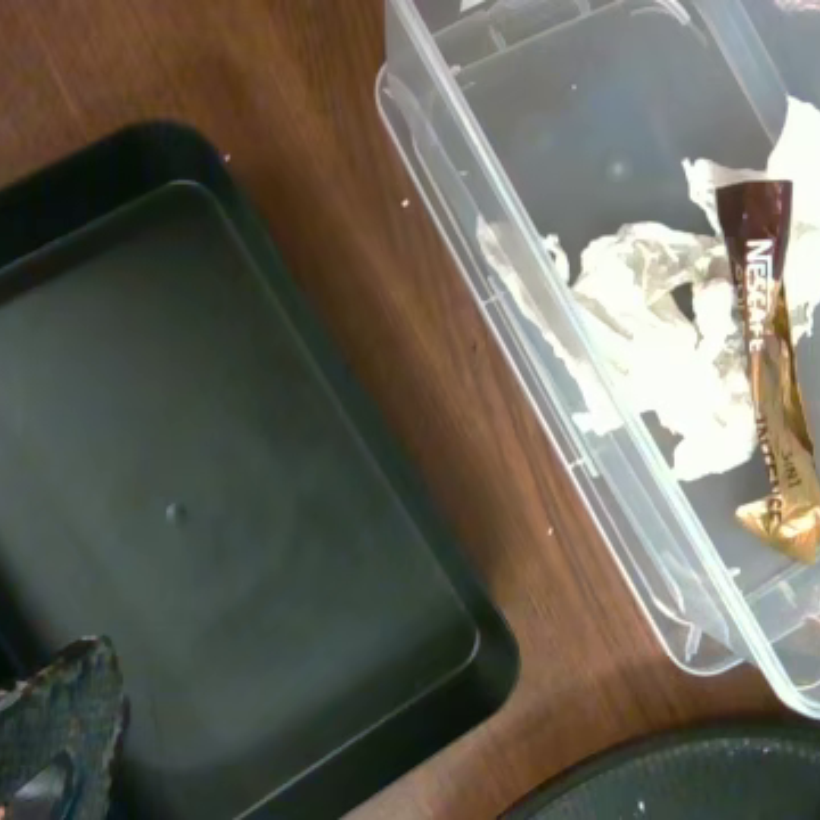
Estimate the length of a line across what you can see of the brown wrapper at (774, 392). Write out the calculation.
Physical size ≈ 16.8 cm
Edges: (762, 183), (784, 552)
Size in the image = √((784 − 762)² + (552 − 183)²) = 370 px
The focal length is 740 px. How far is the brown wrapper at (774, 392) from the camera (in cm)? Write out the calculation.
Depth = focal length × physical size / size in the image = 740 × 16.8 / 370 = 33.6 cm
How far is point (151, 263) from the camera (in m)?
0.318
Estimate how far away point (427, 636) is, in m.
0.330
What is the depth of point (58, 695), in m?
0.080
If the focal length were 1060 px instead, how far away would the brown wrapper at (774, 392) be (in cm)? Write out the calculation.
Depth = focal length × physical size / size in the image = 1060 × 16.8 / 370 = 48.1 cm
